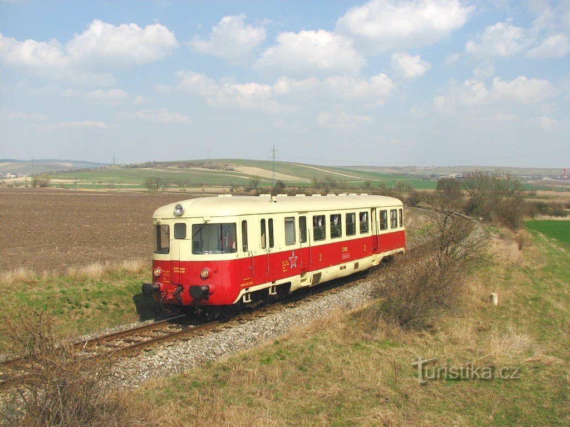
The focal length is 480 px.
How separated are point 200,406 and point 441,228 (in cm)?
1147

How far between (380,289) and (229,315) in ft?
13.5

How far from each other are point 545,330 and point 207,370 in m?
9.90

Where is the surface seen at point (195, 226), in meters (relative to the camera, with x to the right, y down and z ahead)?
(-2.14, 0.30, 11.48)

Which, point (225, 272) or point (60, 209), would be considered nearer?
point (225, 272)

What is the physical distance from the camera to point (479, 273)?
20016 mm

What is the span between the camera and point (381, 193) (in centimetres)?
4356

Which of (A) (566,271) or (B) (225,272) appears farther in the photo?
(A) (566,271)

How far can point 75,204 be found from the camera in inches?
2004

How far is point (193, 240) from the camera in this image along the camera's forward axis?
37.7 ft

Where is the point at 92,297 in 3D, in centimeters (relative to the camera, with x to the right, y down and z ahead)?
(-526, 231, 1318)

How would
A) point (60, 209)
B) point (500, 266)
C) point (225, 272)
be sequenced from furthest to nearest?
point (60, 209), point (500, 266), point (225, 272)

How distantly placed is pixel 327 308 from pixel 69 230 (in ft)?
64.5

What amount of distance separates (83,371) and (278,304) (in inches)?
347

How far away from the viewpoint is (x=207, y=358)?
31.8ft

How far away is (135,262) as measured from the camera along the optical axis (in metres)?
17.0

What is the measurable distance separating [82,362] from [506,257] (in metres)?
23.2

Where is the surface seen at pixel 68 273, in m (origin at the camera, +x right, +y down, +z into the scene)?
(-6.76, 1.88, 15.02)

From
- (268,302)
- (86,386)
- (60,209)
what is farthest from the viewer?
(60,209)

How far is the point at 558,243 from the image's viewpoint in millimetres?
39469

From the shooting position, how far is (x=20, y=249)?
21016 mm

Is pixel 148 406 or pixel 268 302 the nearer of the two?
pixel 148 406

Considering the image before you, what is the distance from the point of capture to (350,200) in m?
16.8
